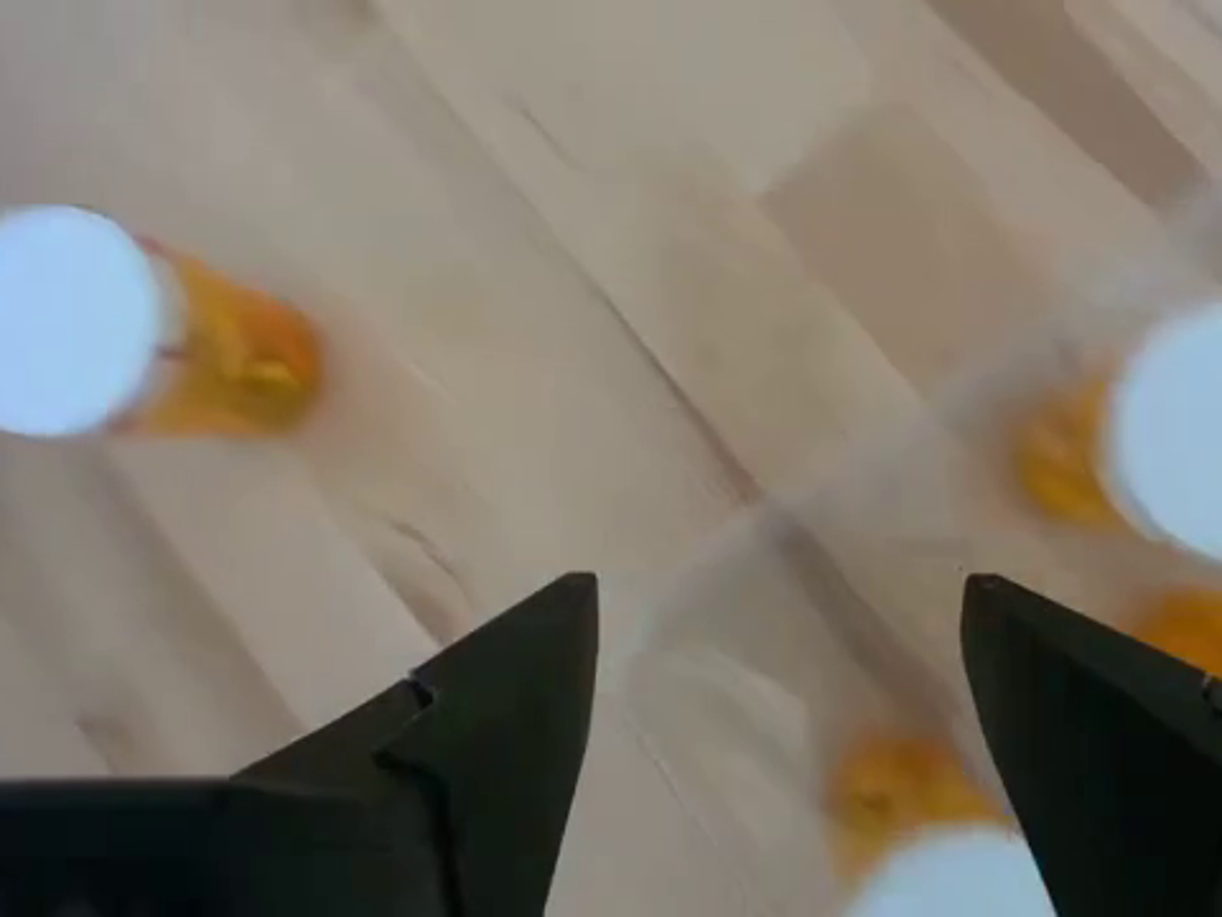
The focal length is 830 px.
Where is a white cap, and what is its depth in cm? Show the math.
Location: (47, 296)
Edges: (48, 207), (48, 436)
Size in pixels = 436 − 207 = 229 px
Actual size ≈ 4.5 cm
Depth = focal length × actual size ÷ size in pixels = 830 × 4.5 ÷ 229 = 16.3 cm
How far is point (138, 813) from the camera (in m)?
0.04
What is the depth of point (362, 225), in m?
0.22
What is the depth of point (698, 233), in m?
0.22
